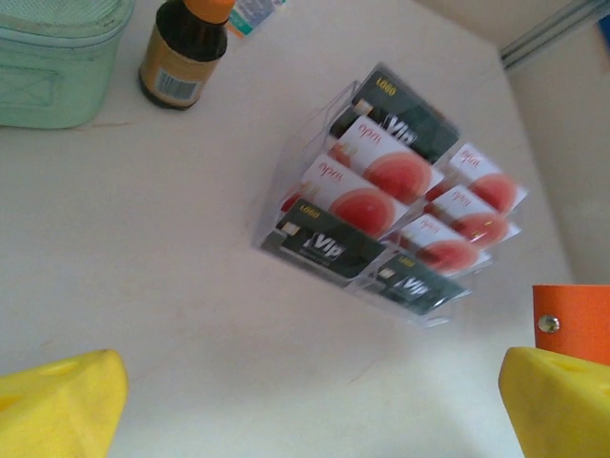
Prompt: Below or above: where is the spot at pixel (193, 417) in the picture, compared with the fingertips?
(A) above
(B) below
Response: B

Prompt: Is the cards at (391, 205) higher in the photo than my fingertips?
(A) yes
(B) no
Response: A

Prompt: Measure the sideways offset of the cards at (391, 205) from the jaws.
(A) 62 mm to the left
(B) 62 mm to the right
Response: B

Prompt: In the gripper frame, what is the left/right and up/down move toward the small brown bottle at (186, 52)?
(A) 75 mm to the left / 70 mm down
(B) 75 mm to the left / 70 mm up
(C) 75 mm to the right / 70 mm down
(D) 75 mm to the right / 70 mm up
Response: B

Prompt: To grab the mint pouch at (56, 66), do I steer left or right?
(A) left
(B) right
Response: A

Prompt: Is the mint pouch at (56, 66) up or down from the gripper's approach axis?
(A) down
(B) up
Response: B

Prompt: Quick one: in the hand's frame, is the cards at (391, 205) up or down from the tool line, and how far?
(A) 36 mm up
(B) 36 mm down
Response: B

